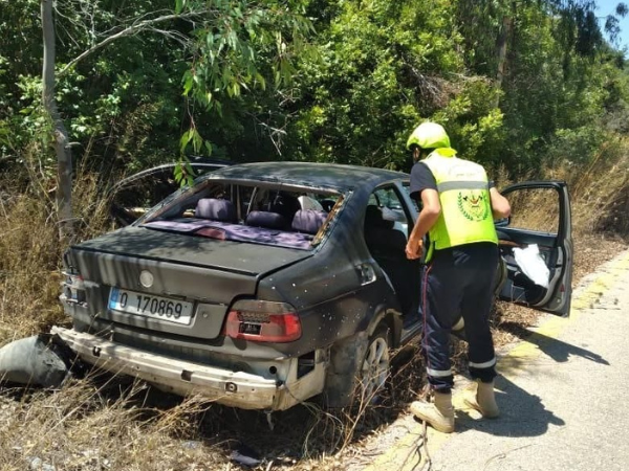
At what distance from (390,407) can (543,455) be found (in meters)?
1.03

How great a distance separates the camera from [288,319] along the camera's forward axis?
334 centimetres

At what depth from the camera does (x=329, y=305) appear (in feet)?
11.8

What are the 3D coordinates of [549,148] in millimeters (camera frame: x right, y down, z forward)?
(4685, -1744, 12641)

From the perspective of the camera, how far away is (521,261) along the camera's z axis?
5.63 m

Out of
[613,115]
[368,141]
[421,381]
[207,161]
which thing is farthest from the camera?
[613,115]

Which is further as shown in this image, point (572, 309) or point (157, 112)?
point (572, 309)

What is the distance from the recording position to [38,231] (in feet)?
16.6

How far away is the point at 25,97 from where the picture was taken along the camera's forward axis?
5666mm

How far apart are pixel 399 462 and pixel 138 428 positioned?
144 cm

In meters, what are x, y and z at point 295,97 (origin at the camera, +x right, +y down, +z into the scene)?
(-0.25, -1.77, 8.35)

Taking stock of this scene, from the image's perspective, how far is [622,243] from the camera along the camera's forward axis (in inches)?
474

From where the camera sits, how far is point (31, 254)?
195 inches

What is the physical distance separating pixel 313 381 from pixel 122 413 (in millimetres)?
1024

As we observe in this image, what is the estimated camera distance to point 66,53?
6.41 m

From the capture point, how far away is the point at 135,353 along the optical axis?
359 centimetres

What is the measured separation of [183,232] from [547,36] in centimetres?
1093

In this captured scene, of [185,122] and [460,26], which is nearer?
[185,122]

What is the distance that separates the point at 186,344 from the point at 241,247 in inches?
26.7

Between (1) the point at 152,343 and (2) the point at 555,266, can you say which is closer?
(1) the point at 152,343

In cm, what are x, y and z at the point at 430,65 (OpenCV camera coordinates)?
(170, -250, 942)

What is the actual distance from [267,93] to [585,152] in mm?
7385

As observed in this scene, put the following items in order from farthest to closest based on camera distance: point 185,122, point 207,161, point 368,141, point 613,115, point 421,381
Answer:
point 613,115
point 368,141
point 185,122
point 207,161
point 421,381
